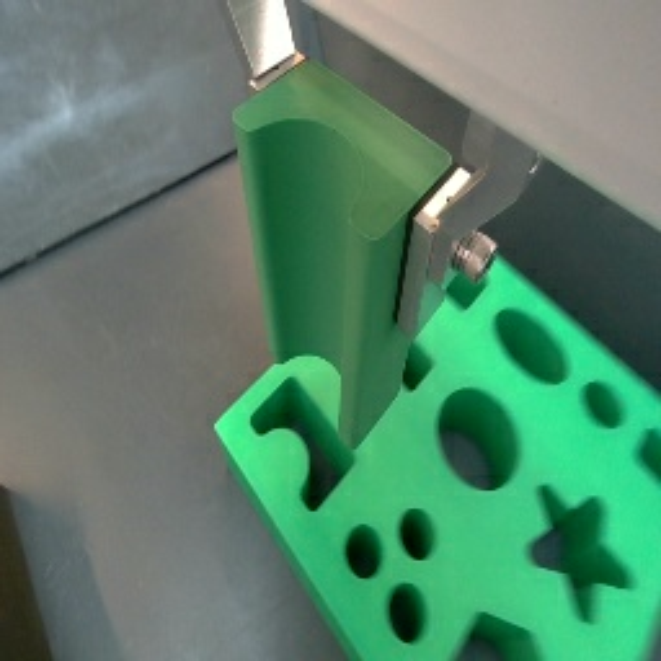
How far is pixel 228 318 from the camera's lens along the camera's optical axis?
348 mm

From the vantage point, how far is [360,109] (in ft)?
0.42

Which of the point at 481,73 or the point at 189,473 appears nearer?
the point at 481,73

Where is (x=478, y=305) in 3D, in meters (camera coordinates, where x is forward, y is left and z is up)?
(0.300, -0.116, 0.014)

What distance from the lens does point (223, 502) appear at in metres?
0.28

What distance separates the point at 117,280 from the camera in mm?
362

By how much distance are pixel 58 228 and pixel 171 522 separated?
0.24 m

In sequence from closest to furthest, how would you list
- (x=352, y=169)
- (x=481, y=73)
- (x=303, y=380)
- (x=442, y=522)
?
(x=481, y=73) < (x=352, y=169) < (x=442, y=522) < (x=303, y=380)

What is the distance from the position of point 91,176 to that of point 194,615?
0.31 m

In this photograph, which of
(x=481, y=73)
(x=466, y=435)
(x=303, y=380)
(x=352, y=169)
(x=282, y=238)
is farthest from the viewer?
(x=466, y=435)

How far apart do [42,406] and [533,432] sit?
1.159ft

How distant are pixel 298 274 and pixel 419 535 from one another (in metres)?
0.15

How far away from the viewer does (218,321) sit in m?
0.35

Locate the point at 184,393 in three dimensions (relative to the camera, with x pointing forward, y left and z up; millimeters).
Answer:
(315, 109, -37)

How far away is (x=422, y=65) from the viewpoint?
0.08 metres

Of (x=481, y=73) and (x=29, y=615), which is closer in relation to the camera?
(x=481, y=73)

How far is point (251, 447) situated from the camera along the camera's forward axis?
0.25 metres

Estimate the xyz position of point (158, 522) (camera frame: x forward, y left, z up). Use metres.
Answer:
(0.272, 0.112, -0.098)

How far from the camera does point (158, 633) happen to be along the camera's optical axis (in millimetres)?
243

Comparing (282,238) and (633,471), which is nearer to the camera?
(282,238)

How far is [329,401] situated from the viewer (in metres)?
0.26

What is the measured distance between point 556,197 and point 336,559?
26.6 cm

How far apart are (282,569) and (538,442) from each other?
0.17m
